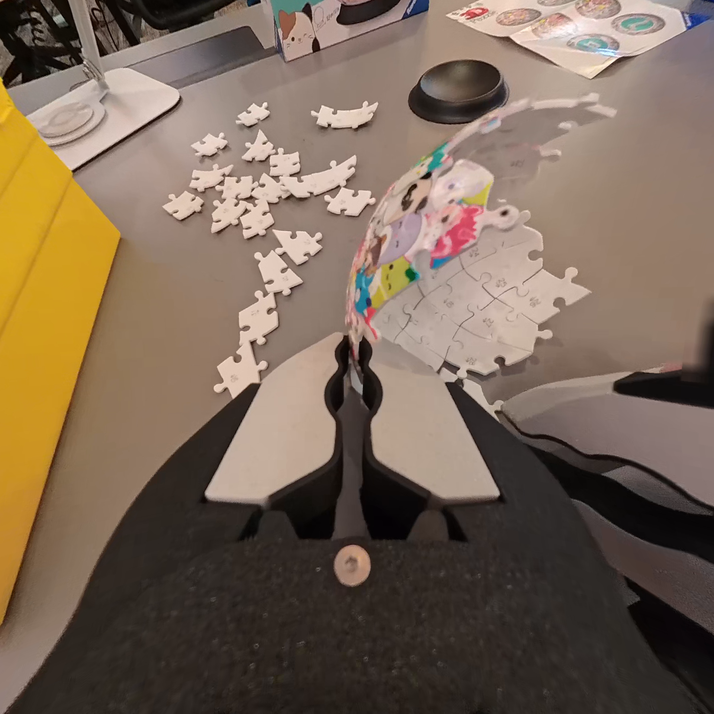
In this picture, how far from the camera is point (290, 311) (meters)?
Approximately 0.204 meters
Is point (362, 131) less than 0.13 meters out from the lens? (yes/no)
No
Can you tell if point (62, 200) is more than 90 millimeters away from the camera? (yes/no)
Yes
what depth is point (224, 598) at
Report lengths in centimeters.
Approximately 4.5 centimeters
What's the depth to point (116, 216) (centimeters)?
Approximately 27.1 centimeters
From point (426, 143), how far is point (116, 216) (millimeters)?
Approximately 285 millimeters
